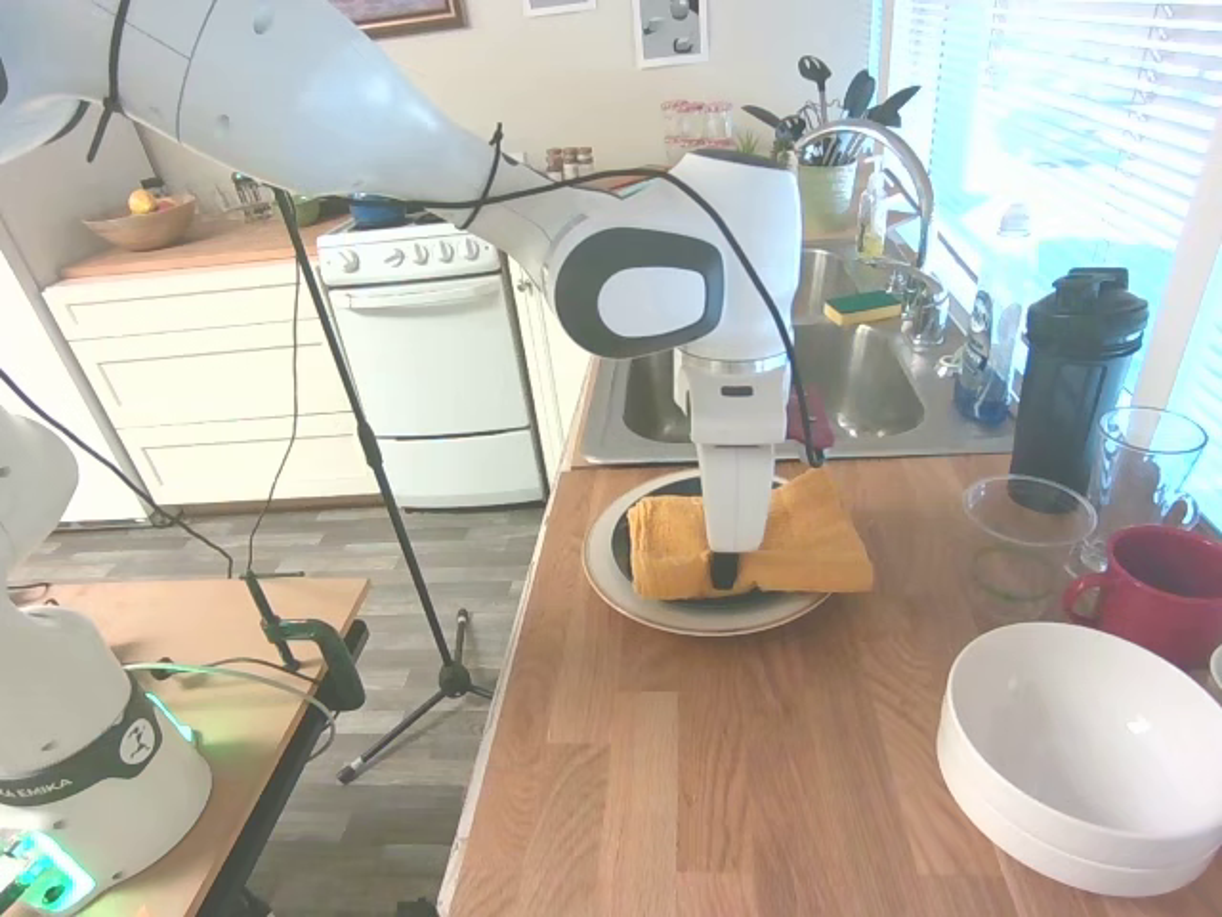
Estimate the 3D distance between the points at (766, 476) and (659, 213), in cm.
18.3
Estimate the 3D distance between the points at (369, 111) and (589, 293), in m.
0.157
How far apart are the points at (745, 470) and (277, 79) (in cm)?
34.6
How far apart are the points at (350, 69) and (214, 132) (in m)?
0.077
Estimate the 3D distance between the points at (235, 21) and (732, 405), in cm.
34.5
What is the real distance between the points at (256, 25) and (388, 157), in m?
0.107
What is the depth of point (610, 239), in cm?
45.8
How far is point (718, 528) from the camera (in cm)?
51.2
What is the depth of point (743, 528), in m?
0.510
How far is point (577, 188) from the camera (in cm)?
57.2
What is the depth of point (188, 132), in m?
0.388
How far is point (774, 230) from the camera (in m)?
0.478
